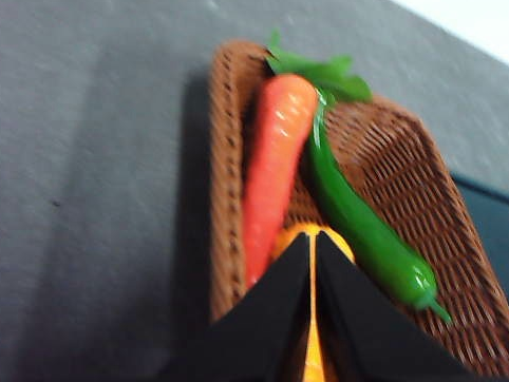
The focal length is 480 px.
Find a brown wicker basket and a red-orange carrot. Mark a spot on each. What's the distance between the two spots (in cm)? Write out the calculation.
Brown wicker basket: at (391, 160), depth ~ 40.2 cm
Red-orange carrot: at (287, 101), depth ~ 30.9 cm
Difference in the image plane ~ 9.2 cm
Depth difference = 40.2 - 30.9 = 9.3 cm
Total distance = sqrt(difference in the image plane**2 + depth difference**2) = sqrt(9.2**2 + 9.3**2) = 13.1 cm
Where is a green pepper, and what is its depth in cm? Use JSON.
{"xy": [385, 258], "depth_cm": 30.6}
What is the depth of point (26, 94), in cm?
28.4
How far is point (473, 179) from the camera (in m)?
0.529
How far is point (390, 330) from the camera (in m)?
0.079
